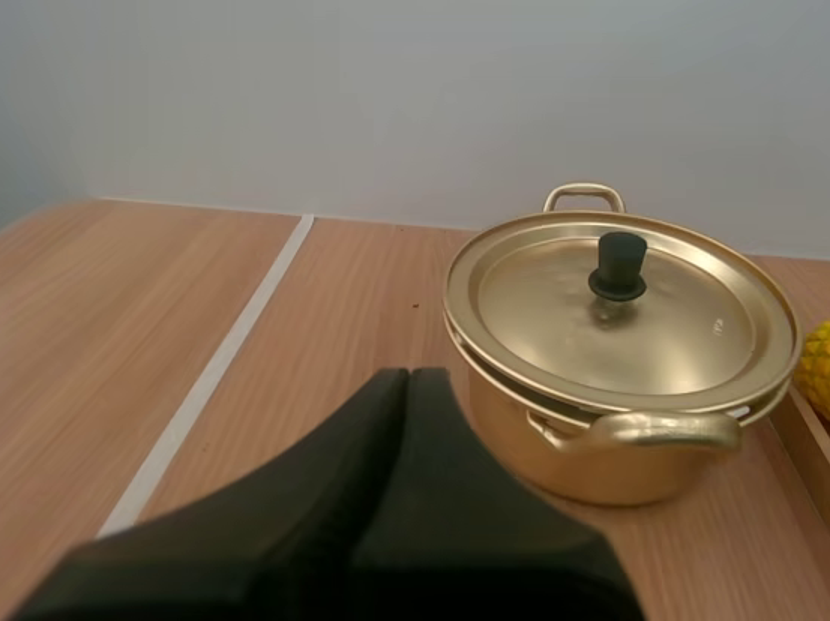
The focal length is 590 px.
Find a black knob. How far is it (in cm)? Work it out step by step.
Pixel: (619, 266)
Edge pixels: (616, 300), (619, 231)
Size in the image = √((619 - 616)² + (300 - 231)²) = 69 px
True size ≈ 3.5 cm
Depth = focal length · true size / size in the image = 590 · 3.5 / 69 = 29.9 cm
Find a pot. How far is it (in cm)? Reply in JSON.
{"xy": [620, 419], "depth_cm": 20.4}
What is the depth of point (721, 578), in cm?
24.3
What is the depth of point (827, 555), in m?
0.26
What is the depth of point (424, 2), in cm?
40.9
